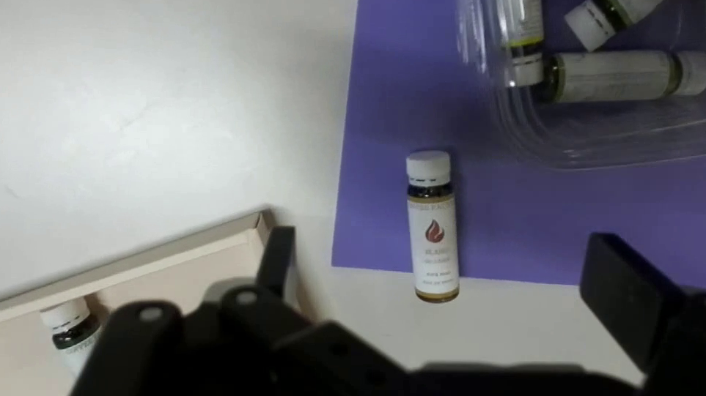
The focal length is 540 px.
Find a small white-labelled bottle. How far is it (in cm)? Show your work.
Position in the image: (432, 206)
Opposite edges: (428, 150), (436, 302)
Size in the image = sqrt((436 - 428)**2 + (302 - 150)**2) = 152 px
Actual size ~ 8.0 cm
Distance = focal length * actual size / size in the image = 540 * 8.0 / 152 = 28.4 cm
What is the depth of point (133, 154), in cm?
28.0
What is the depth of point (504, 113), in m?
0.279
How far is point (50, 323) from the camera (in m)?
0.281
